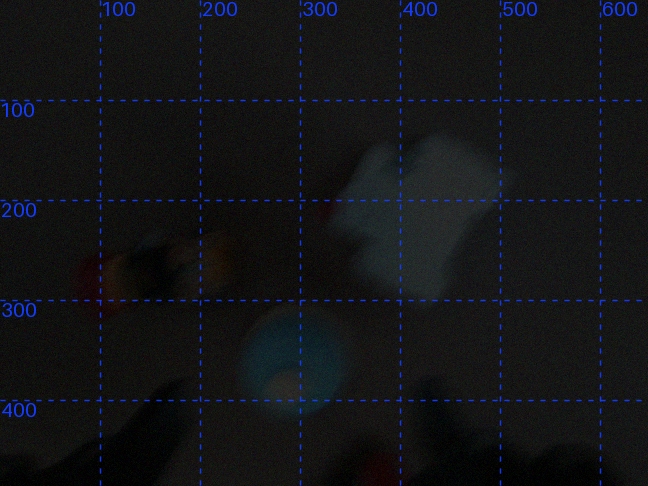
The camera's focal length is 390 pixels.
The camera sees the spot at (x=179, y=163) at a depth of 22.8 cm.
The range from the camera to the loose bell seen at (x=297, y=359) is 21.0 cm.
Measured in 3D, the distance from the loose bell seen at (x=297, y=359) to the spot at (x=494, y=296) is 12.2 cm.
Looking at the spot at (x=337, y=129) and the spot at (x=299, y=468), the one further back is the spot at (x=299, y=468).
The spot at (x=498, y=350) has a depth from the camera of 23.8 cm.
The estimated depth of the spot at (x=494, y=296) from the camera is 23.2 cm.
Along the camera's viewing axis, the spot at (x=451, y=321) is 23.6 cm out.
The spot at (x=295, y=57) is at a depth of 21.3 cm.
